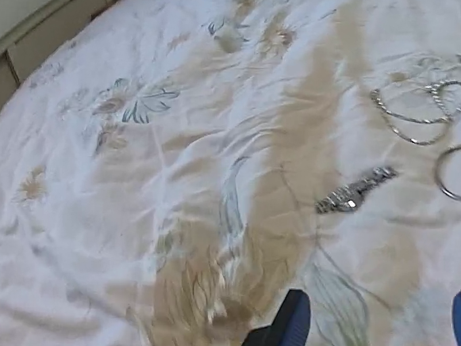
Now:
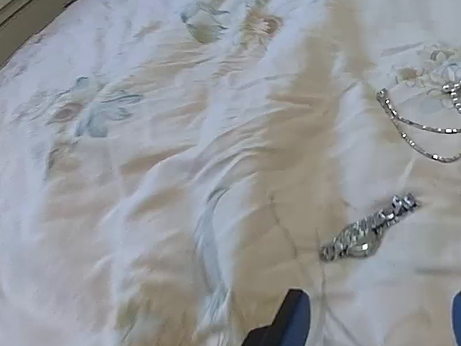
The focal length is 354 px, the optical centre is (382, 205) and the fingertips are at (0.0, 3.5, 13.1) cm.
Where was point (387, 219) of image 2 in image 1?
[370, 184]
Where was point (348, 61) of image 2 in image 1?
[348, 67]
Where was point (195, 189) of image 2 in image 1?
[223, 159]
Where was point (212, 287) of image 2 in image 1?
[232, 225]
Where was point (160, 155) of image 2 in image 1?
[195, 136]
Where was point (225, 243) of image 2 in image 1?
[243, 193]
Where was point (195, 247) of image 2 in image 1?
[221, 199]
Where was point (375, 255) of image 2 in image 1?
[358, 210]
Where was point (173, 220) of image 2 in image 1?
[205, 181]
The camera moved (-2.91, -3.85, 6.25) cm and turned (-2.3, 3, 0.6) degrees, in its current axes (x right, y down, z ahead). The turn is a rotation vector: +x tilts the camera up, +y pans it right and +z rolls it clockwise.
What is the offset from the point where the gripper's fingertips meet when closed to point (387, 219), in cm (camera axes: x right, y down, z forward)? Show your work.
Match in image 1: (370, 184)
Lens distortion: small
Without the rotation = (370, 184) rotated by (2.3, -3, -0.6) degrees = (351, 170)
Disparity in y = 170 − 219 = -49 px
Pixels from centre = 170 − 205 = -35 px
Depth = (focal length × move down − pixels from centre × move ahead) / disparity = (354 × (-3.85) − (-35) × 6.25) / (-49) = (-1362.9 − (-218.75)) / (-49) = -1144.15 / (-49) = 23.4 cm
Right of the camera = (x − centre x) × depth / focal length = (387 − 382) × 23.4 / 354 = 0.3 cm
Down from the camera = (y − centre y) × depth / focal length = (219 − 205) × 23.4 / 354 = 0.9 cm
From the fingertips = (right, down, depth) − fingertips = (0.3, 0.9, 23.4) − (0.0, 3.5, 13.1) = (0.3, -2.6, 10.3) cm
Between the fingers? no
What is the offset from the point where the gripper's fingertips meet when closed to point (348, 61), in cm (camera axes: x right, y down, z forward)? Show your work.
Match in image 1: (348, 67)
Lens distortion: large, but it mostly cancels out here
Without the rotation = (348, 67) rotated by (2.3, -3, -0.6) degrees = (327, 50)
Disparity in x = 327 − 348 = -21 px
Pixels from centre = 327 − 382 = -55 px
Depth = (focal length × move right − pixels from centre × move ahead) / disparity = (354 × (-2.91) − (-55) × 6.25) / (-21) = (-1030.14 − (-343.75)) / (-21) = -686.39 / (-21) = 32.7 cm
Right of the camera ≈ -3.3 cm
Down from the camera ≈ -14.0 cm
From the fingertips = (right, down, depth) − fingertips = (-3.3, -14.0, 32.7) − (0.0, 3.5, 13.1) = (-3.3, -17.5, 19.6) cm
Between the fingers? no
